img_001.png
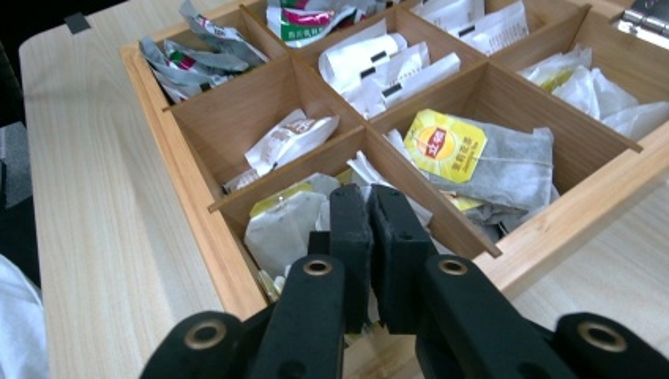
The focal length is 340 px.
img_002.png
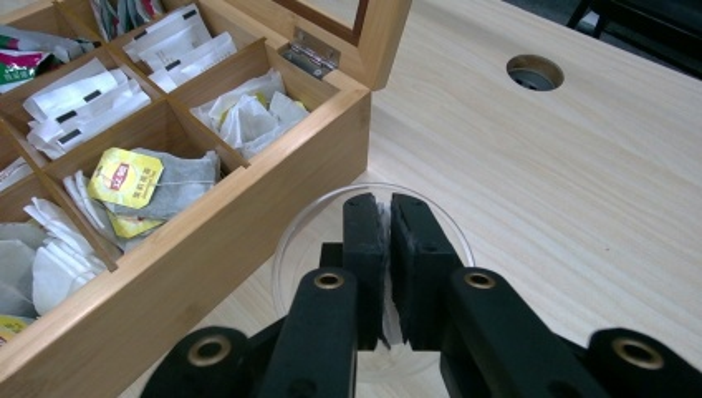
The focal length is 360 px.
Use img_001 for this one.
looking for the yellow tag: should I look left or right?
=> Right.
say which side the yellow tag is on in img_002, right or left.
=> Left.
